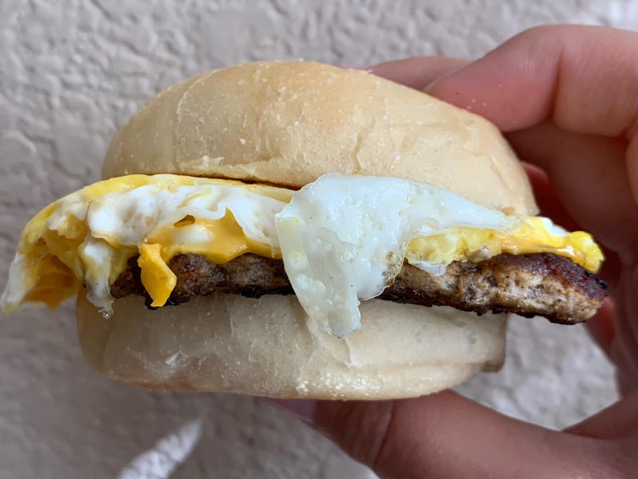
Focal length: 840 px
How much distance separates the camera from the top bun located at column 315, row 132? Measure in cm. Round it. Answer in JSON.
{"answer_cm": 17}
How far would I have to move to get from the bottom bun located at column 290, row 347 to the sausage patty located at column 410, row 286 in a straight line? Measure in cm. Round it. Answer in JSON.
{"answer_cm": 3}
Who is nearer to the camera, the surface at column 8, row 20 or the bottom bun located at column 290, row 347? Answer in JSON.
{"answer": "bottom bun located at column 290, row 347"}
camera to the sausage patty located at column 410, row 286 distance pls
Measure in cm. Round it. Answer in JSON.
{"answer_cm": 16}
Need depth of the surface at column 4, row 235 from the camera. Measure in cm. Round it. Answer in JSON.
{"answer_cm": 25}
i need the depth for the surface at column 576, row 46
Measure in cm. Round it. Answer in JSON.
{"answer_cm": 22}
